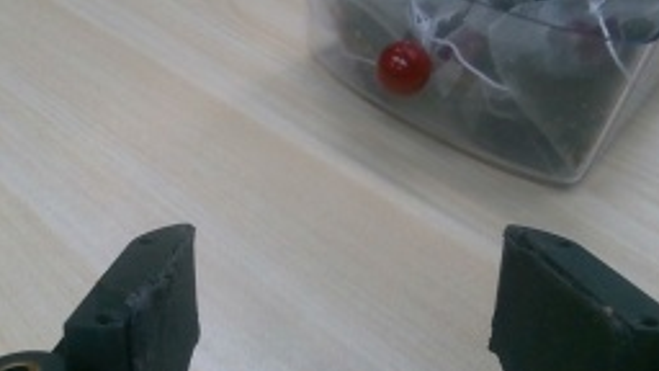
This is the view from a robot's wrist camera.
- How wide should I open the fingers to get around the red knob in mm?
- The width across the red knob works out to 16 millimetres.
